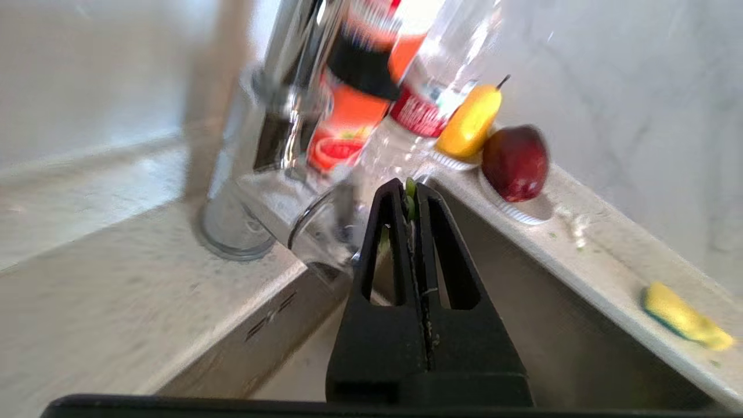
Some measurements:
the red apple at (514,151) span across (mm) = 76
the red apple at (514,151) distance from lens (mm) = 442
